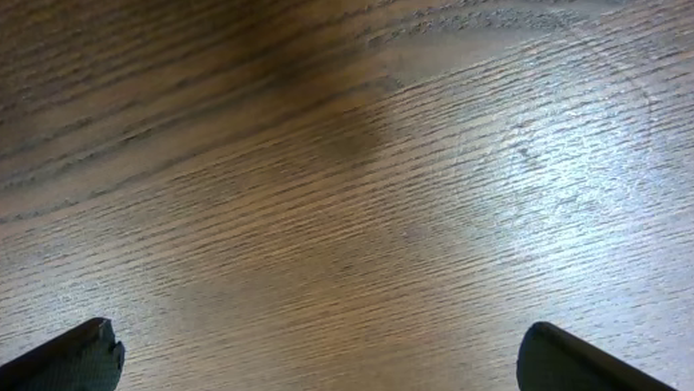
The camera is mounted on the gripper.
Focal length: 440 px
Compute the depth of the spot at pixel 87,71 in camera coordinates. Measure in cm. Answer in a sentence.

The spot at pixel 87,71 sits 10.9 cm from the camera.

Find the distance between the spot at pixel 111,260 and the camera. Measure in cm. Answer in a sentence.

From the lens, the spot at pixel 111,260 is about 14.1 cm away.

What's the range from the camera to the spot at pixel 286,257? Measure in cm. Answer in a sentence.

The spot at pixel 286,257 sits 14.5 cm from the camera.

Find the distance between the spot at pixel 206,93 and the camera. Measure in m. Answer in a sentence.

The camera sees the spot at pixel 206,93 at a depth of 0.115 m.

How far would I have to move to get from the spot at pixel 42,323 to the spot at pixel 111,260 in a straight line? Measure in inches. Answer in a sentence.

The distance of the spot at pixel 42,323 from the spot at pixel 111,260 is about 1.8 in.

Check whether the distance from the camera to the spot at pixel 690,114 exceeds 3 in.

Yes.

